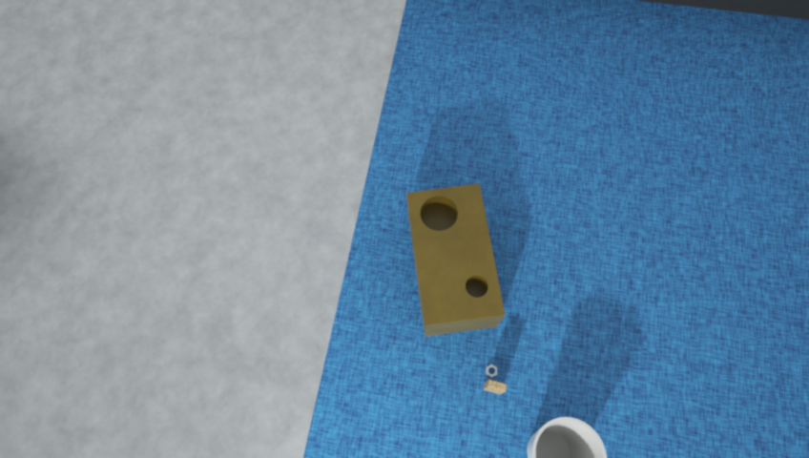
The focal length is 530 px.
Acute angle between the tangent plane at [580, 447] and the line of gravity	7°
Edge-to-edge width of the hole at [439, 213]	4.4 cm
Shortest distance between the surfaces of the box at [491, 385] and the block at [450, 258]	6.3 cm
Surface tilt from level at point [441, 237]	0°
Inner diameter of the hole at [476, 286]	2.5 cm
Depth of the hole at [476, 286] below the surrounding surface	2.7 cm
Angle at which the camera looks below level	69°
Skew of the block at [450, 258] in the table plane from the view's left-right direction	83°
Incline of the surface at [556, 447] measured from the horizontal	0°
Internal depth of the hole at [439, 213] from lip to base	2.9 cm
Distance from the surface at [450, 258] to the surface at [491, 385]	14.7 cm
